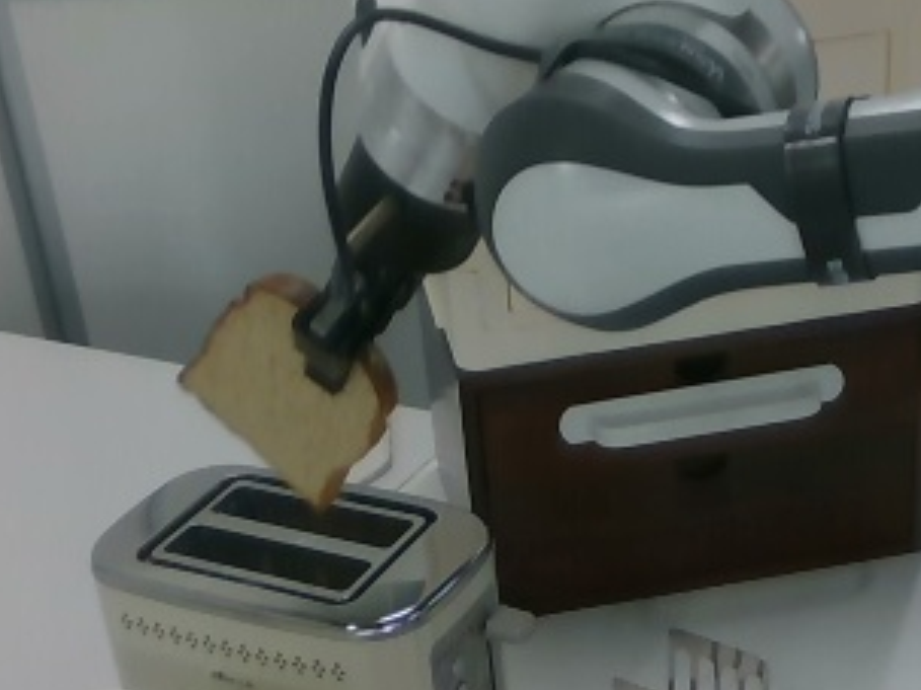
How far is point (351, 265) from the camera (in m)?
0.905
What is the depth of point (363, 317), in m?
0.951
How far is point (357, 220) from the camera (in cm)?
88.5
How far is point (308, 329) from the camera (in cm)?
91.1
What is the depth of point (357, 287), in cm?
90.8
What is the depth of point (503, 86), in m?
0.794
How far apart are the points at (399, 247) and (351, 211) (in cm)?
3.0
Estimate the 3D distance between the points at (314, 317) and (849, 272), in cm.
31.0
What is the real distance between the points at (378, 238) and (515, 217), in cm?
18.2
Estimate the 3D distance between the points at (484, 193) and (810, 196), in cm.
13.5
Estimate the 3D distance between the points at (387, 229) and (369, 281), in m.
0.034
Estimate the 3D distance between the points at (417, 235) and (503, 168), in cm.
16.4
